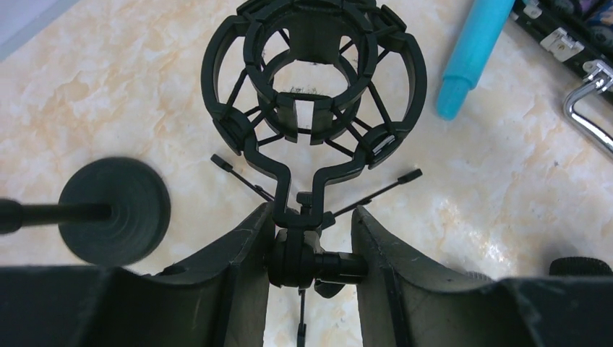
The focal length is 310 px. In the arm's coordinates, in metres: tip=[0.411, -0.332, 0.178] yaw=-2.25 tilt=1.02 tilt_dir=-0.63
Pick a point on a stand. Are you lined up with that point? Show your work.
Stand: pixel (283, 173)
Spot straight below the gripper: (311, 214)
Error right in the picture ≈ -0.010 m
Error up in the picture ≈ 0.015 m
Picture right, in the arm's axes = (cos(yaw), sin(yaw)) = (cos(-2.25), sin(-2.25)) = (-0.628, -0.778)
Picture up, in the arm's axes = (-sin(yaw), cos(yaw)) = (0.778, -0.628)
Move = error right · picture right + error up · picture up = -0.010 · (-0.628, -0.778) + 0.015 · (0.778, -0.628) = (0.018, -0.002) m
New position = tip + move = (0.411, -0.332) + (0.018, -0.002) = (0.429, -0.334) m
Length of the move = √(0.018² + (-0.002)²) = 0.018 m
Lined up (within 0.02 m)? 0.018 < 0.02, so yes
